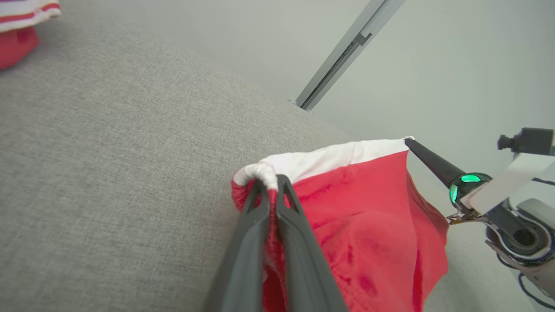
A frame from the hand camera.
Please report the distance between the lens and the surface at column 253, row 222. [cm] Leave out the unit.
7.5
quick check: the surface at column 412, row 83 or the surface at column 97, row 234 closer to cam?
surface at column 97, row 234
Compute the depth of the surface at column 73, row 172 in camera coordinates. [cm] Leave out the unit.
11.1
Range to the surface at column 203, row 22 in cm? Leave out the unit.
52.9
Nearer to camera: the surface at column 149, row 141, or the surface at column 226, row 38?
surface at column 149, row 141
